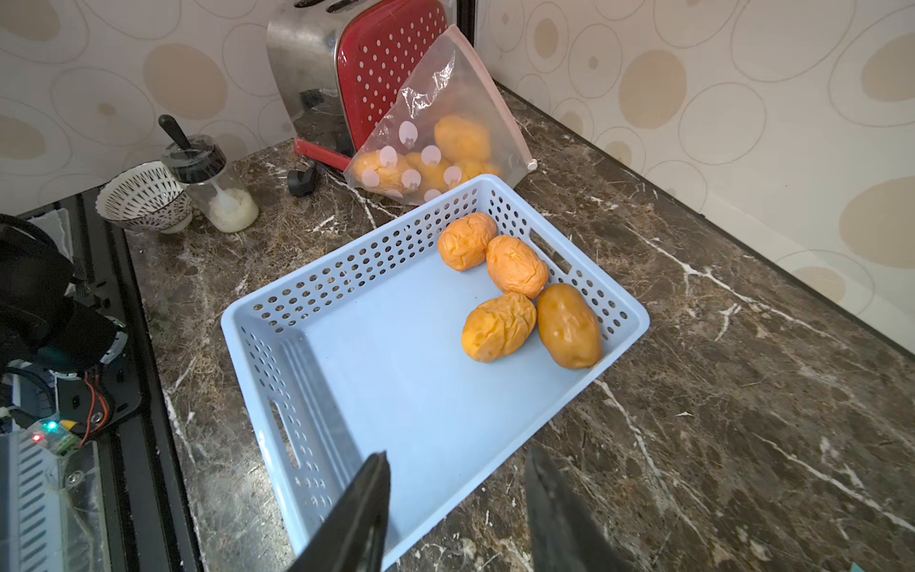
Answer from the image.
Select the object farther from the gripper's fingertips: the smoother tan potato near (567, 320) or the wrinkled orange potato near (462, 137). the wrinkled orange potato
Are the fingertips left or right of the small wrinkled potato near (500, 324) from this viewpoint? left
Is advancing the gripper 13 centimeters too little to take its fingertips up to the small wrinkled potato near (500, 324)? True or false? true
As the frame is displayed, does the wrinkled orange potato near (462, 137) sit down or up from the small wrinkled potato near (500, 324)? up
